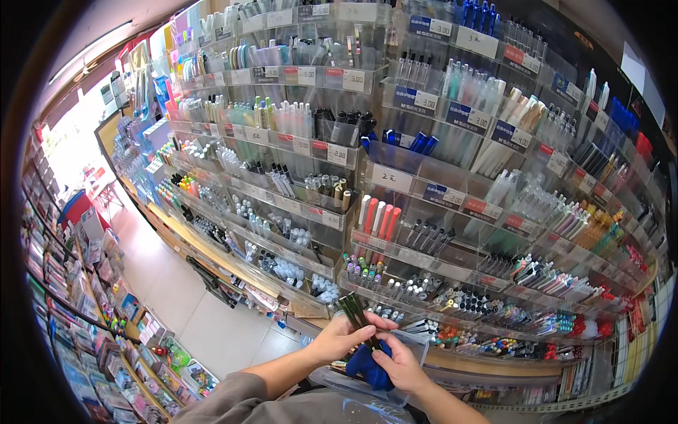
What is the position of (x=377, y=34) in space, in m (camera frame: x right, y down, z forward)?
(0.037, -0.256, 0.234)

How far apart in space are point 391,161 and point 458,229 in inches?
6.15

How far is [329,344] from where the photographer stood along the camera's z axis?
10.48 inches

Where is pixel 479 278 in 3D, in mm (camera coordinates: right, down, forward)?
(202, 105, 292)

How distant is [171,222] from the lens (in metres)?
0.715

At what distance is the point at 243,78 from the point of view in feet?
0.973

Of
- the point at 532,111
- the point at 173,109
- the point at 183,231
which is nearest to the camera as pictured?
the point at 532,111

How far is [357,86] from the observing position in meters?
0.250

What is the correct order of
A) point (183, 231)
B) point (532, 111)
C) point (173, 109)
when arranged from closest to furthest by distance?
1. point (532, 111)
2. point (173, 109)
3. point (183, 231)

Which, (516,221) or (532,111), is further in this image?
(516,221)

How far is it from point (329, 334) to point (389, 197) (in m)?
0.224

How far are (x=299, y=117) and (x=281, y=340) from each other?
1.469 m

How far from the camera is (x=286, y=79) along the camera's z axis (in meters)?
0.276

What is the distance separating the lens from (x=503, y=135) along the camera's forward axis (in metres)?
0.211

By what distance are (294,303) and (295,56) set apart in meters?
0.541

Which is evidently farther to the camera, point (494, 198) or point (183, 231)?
point (183, 231)

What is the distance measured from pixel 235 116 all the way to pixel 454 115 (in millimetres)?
354

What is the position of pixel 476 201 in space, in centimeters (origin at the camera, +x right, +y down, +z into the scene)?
(16.4, -1.4, 25.3)

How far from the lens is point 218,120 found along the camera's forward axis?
0.346 meters

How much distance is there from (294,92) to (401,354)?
0.440 metres

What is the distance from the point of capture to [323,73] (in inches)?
9.97

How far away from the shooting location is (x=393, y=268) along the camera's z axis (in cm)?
39.4
